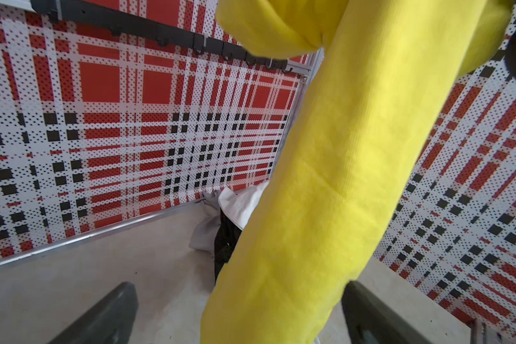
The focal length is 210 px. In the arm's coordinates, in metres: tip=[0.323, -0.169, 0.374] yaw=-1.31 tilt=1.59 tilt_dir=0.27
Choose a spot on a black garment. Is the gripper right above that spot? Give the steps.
Black garment: pixel (229, 233)
Spot straight below the gripper: below the picture
Gap right in the picture: about 0.031 m
Gap up in the picture: about 0.336 m
Picture right, in the arm's axes = (cos(yaw), sin(yaw)) = (cos(-1.31), sin(-1.31)) = (0.258, -0.966)
Picture up, in the arm's axes = (-sin(yaw), cos(yaw)) = (0.966, 0.258)
Move = gap right * picture right + gap up * picture up = 0.031 * (0.258, -0.966) + 0.336 * (0.966, 0.258) = (0.333, 0.057) m
Goal = tip + move = (0.323, -0.169) + (0.333, 0.057) = (0.656, -0.112) m
Distance to move = sqrt(0.333^2 + 0.057^2) = 0.338 m
Lined up (within 0.02 m)? 0.338 >= 0.02, so no
